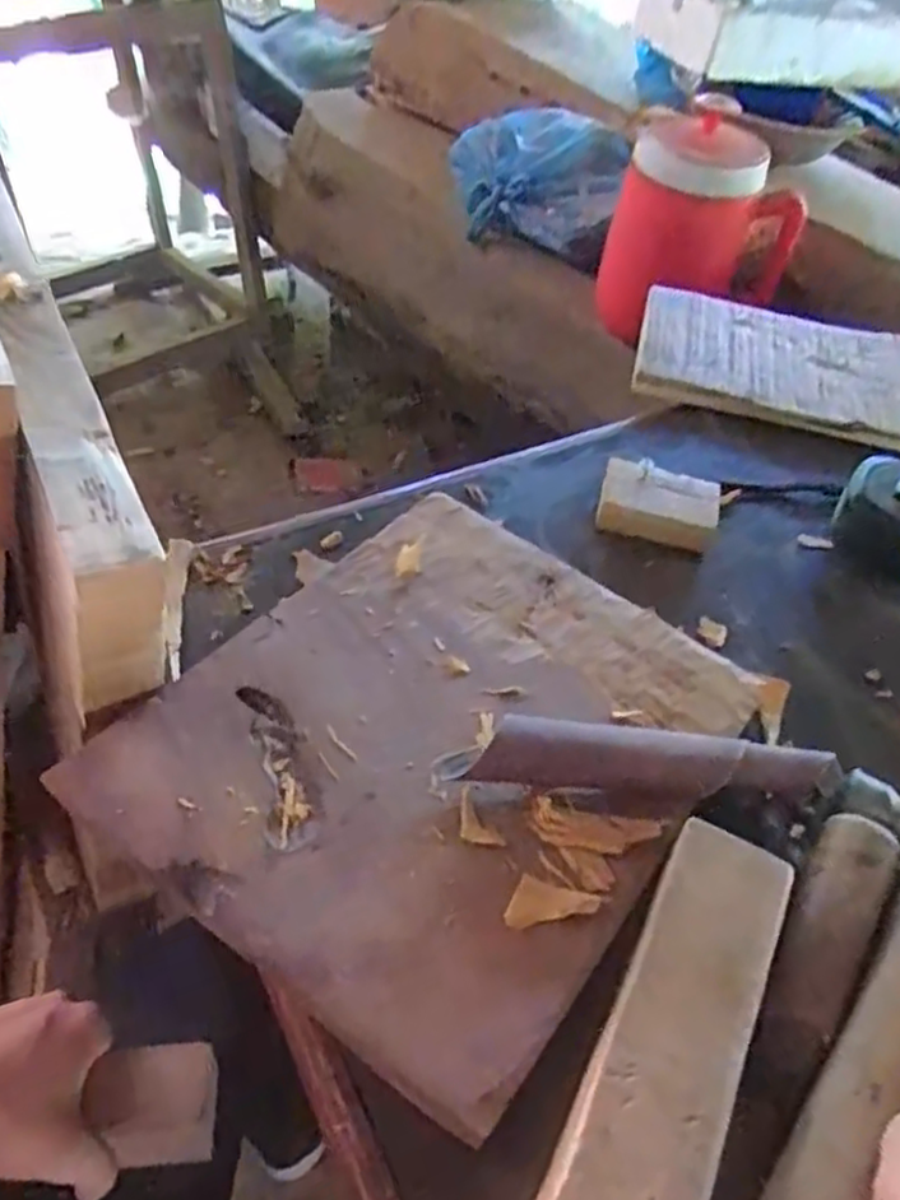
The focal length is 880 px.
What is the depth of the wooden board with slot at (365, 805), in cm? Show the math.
Opposite edges: (44, 773), (515, 1090)
True size ≈ 26.5 cm
Size in pixels = √((515 − 44)² + (1090 − 773)²) = 568 px
Depth = focal length × true size / size in pixels = 880 × 26.5 / 568 = 41.1 cm
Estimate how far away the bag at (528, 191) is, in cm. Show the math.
Opposite edges: (449, 151), (618, 198)
True size ≈ 21.5 cm
Size in pixels = √((618 − 449)² + (198 − 151)²) = 175 px
Depth = focal length × true size / size in pixels = 880 × 21.5 / 175 = 108.1 cm
